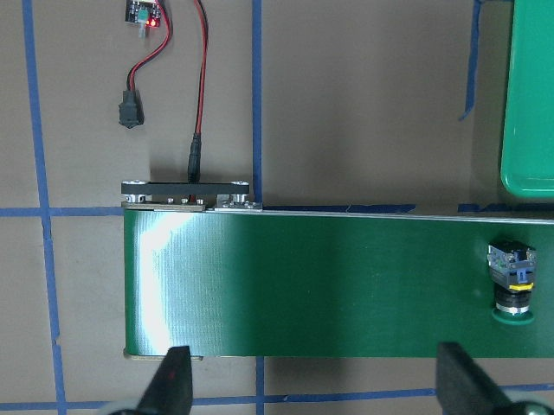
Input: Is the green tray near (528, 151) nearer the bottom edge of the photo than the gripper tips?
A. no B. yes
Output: A
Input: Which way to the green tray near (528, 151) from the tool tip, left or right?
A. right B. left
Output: A
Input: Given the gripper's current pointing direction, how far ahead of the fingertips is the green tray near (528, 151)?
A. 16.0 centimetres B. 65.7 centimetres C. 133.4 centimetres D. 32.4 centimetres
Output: D
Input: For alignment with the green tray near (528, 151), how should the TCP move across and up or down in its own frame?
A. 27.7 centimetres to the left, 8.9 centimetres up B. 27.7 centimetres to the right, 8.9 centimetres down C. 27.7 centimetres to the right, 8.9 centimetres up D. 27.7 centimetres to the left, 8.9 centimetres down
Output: C
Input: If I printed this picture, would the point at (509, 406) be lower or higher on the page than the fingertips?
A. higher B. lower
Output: B
